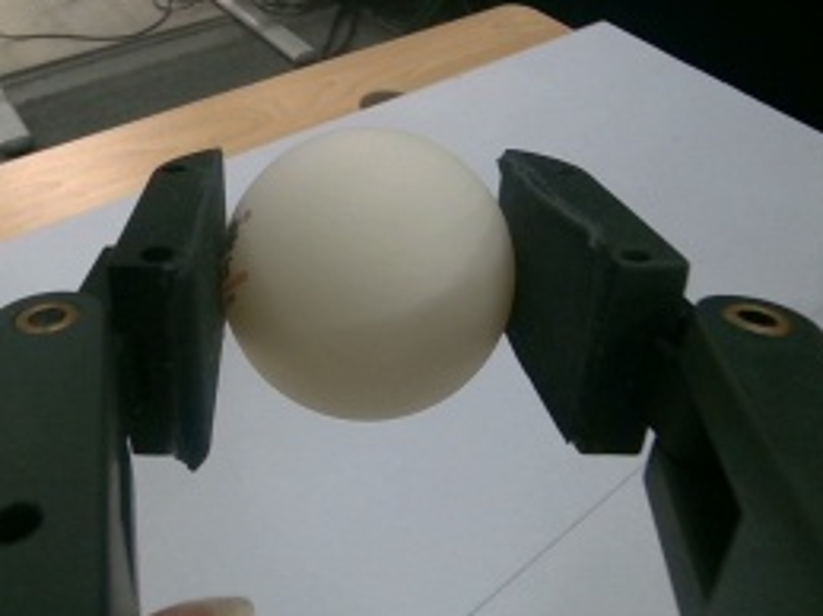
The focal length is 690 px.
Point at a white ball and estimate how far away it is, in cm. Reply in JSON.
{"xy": [370, 271], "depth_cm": 9.8}
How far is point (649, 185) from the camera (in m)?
0.478
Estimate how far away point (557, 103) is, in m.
0.550
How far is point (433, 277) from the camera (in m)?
0.099
